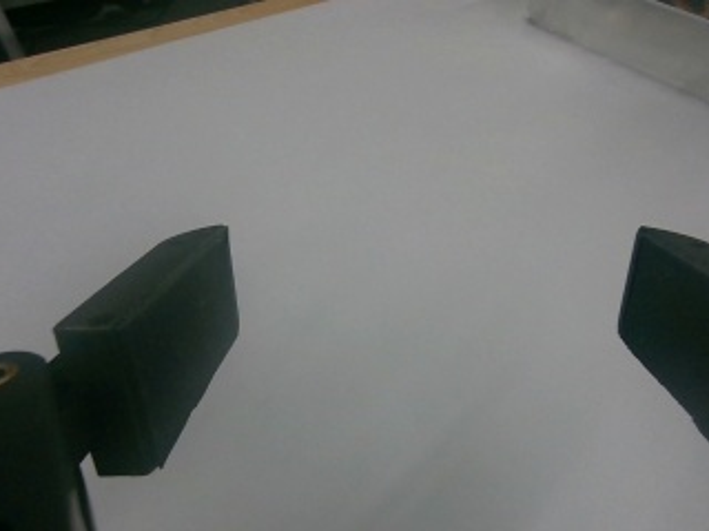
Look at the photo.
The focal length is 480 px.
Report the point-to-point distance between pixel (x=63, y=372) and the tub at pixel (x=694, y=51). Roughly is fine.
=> About 44 centimeters.
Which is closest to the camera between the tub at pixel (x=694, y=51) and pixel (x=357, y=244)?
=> Pixel (x=357, y=244).
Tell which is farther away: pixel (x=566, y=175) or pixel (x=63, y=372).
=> Pixel (x=566, y=175).
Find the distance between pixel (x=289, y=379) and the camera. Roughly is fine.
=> About 19 centimeters.
